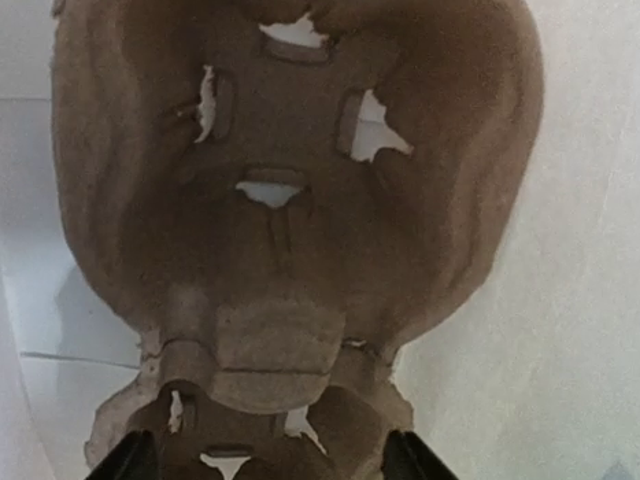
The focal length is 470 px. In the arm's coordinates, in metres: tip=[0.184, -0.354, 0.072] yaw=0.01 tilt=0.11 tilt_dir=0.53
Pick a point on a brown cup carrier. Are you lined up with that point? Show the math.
Brown cup carrier: pixel (269, 313)
Where the gripper would land: (263, 387)
Gap right in the picture ≈ 0.001 m
Gap up in the picture ≈ 0.021 m
Picture right, in the arm's axes = (cos(yaw), sin(yaw)) = (cos(0.01), sin(0.01)) = (1.000, 0.010)
Picture up, in the arm's axes = (-sin(yaw), cos(yaw)) = (-0.010, 1.000)
Move = gap right × picture right + gap up × picture up = 0.001 × (1.000, 0.010) + 0.021 × (-0.010, 1.000) = (0.001, 0.021) m
Goal = tip + move = (0.184, -0.354) + (0.001, 0.021) = (0.185, -0.333) m
Distance to move = √(0.001² + 0.021²) = 0.021 m
Lined up (within 0.02 m)? 0.021 ≥ 0.02, so no
